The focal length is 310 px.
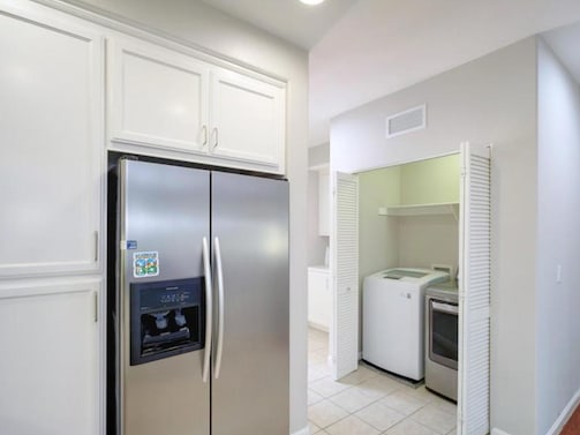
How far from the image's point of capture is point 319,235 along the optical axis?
5.17 metres

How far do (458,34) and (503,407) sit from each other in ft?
8.45

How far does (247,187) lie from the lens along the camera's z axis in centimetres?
179

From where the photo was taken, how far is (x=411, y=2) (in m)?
1.78

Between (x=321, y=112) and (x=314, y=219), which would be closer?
(x=321, y=112)

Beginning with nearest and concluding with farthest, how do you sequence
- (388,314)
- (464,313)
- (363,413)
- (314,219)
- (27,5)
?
1. (27,5)
2. (464,313)
3. (363,413)
4. (388,314)
5. (314,219)

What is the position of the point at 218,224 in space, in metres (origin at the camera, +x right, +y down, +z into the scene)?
(-0.37, 0.04, 1.70)

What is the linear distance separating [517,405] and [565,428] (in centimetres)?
68

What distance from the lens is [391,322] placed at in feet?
10.1

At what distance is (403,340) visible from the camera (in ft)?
9.75

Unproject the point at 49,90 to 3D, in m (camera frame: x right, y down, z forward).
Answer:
(-0.99, -0.52, 1.40)

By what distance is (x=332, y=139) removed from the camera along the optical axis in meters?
3.68

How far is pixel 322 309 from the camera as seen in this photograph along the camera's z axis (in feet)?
15.1

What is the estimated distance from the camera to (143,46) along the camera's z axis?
63.6 inches

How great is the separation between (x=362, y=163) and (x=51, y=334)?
2.78 metres

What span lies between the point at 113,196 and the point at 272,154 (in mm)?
912

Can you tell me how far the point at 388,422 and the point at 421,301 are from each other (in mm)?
1084

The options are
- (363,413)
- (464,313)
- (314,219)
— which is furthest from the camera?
(314,219)

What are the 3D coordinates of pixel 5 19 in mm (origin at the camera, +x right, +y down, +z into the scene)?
(-1103, -772, 1341)

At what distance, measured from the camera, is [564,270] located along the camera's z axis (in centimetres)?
227

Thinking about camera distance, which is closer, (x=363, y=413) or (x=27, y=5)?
(x=27, y=5)

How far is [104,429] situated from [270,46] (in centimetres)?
225

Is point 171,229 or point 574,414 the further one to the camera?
point 574,414
